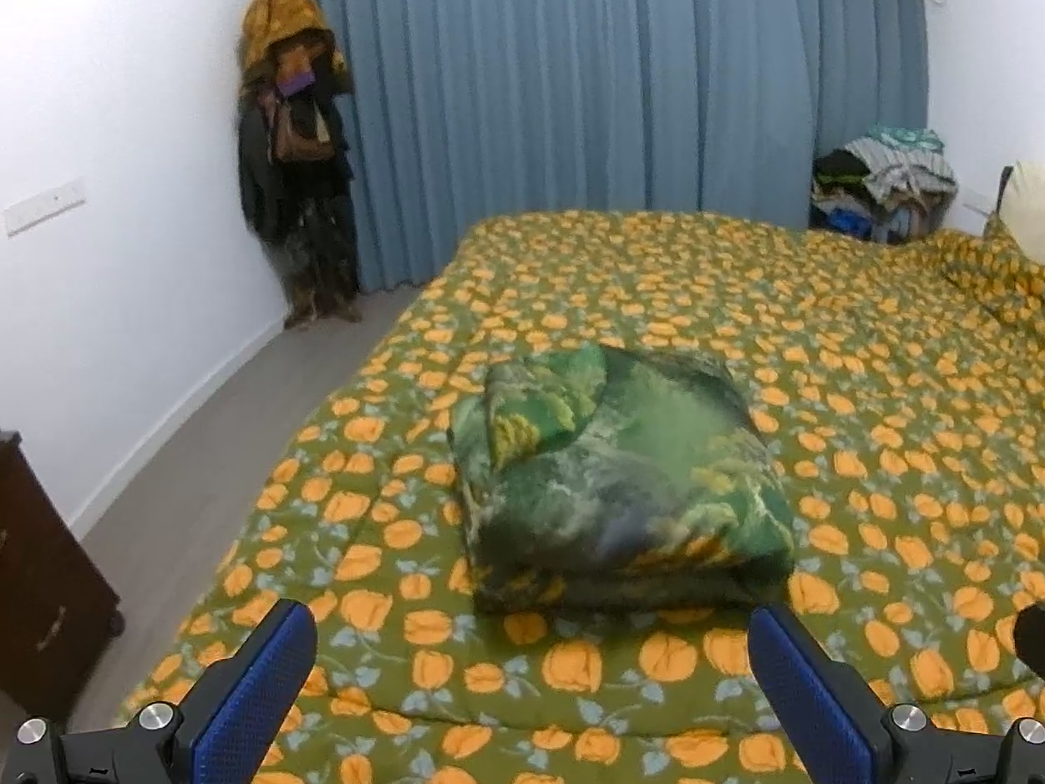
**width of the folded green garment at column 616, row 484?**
approximately 0.27 meters

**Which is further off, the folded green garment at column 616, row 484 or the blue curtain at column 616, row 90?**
the blue curtain

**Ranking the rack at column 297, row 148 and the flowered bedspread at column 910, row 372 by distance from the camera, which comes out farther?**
the rack

